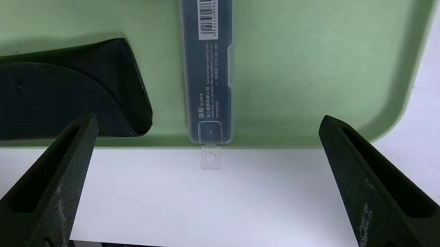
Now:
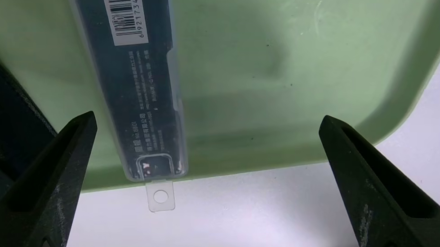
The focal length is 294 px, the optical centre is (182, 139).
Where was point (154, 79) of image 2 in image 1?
[218, 63]
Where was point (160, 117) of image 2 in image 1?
[218, 90]
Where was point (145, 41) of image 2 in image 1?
[216, 38]
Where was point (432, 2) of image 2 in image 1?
[407, 31]
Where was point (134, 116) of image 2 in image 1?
[202, 88]
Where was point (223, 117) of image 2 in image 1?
[261, 104]
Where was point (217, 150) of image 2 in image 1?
[255, 131]
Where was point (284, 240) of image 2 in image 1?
[310, 243]
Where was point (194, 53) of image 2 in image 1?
[245, 54]
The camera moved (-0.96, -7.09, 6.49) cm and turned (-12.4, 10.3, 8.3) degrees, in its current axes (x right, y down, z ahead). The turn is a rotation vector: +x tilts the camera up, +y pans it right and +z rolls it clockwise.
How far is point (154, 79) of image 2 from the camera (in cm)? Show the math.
In image 1: (218, 63)
Lens distortion: small
Corrected for the turn = (218, 63) rotated by (12.4, -10.3, -8.3) degrees = (149, -11)
Parallax in y = -11 - 79 = -90 px
Pixels from centre = -11 - 139 = -150 px
Depth = (focal length · move down - pixels from centre · move ahead) / parallax = (294 · (-7.09) - (-150) · 6.49) / (-90) = (-2084.46 - (-973.5)) / (-90) = -1110.96 / (-90) = 12.3 cm
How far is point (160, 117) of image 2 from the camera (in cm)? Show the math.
In image 1: (218, 90)
Lens distortion: small
Corrected for the turn = (218, 90) rotated by (12.4, -10.3, -8.3) degrees = (153, 20)
Parallax in y = 20 - 117 = -97 px
Pixels from centre = 20 - 139 = -119 px
Depth = (focal length · move down - pixels from centre · move ahead) / parallax = (294 · (-7.09) - (-119) · 6.49) / (-97) = (-2084.46 - (-772.31)) / (-97) = -1312.15 / (-97) = 13.5 cm
